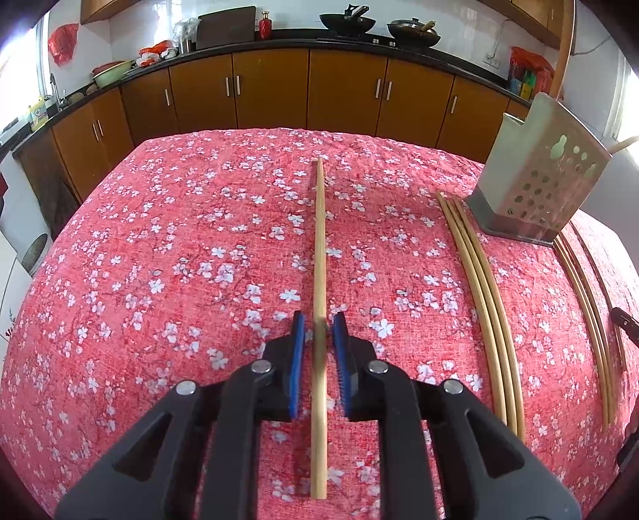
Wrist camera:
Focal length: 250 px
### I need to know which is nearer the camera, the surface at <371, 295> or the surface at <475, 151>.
the surface at <371, 295>

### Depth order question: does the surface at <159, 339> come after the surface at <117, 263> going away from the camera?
no

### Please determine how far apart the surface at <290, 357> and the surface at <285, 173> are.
approximately 17.8 cm

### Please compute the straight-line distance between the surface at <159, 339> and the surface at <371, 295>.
approximately 12.6 cm

